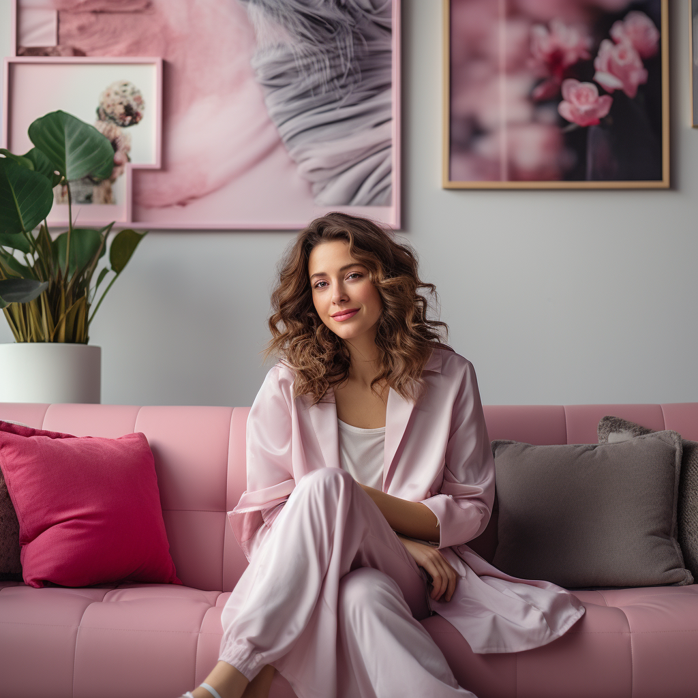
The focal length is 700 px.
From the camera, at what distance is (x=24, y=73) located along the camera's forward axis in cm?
244

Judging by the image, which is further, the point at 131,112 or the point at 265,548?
the point at 131,112

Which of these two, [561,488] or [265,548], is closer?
[265,548]

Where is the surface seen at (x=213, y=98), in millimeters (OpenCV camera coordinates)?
(-471, -873, 2422)

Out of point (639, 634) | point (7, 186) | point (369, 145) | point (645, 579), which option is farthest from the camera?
point (369, 145)

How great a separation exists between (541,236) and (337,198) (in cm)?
73

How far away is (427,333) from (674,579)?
2.68ft

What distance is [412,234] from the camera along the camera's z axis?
2436mm

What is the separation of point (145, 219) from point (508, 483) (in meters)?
1.51

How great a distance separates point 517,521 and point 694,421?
624 mm

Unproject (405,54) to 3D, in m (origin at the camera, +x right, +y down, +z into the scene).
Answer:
(0.20, -1.03, 2.44)

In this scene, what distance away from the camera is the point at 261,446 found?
1604 millimetres

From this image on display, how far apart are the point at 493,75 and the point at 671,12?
662mm

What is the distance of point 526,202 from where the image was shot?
243 centimetres

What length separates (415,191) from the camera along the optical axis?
7.99 ft

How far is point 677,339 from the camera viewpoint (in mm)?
2430

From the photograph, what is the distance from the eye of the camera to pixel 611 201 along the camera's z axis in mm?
2426

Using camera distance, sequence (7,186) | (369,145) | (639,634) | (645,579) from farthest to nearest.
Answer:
(369,145) → (7,186) → (645,579) → (639,634)

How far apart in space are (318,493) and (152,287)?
140 centimetres

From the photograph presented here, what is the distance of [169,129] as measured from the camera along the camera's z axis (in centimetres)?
243

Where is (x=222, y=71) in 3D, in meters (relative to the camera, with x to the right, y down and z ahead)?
(-0.44, -0.97, 2.42)

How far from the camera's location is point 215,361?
8.01ft

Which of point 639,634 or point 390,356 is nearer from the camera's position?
point 639,634
